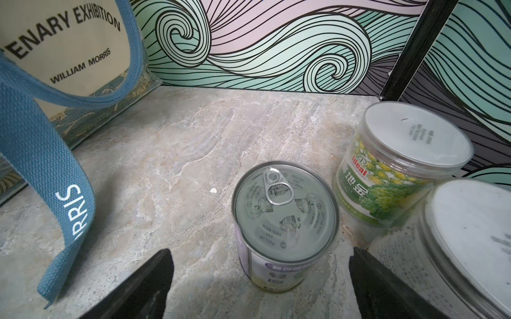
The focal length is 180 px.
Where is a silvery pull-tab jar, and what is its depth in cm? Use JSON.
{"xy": [284, 212], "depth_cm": 12.4}
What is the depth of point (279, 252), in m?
0.107
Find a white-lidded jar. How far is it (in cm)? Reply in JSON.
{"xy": [469, 235], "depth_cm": 10.2}
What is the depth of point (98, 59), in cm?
22.5
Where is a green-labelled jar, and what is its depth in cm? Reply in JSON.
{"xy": [400, 157], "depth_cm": 14.6}
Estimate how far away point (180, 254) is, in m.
0.174
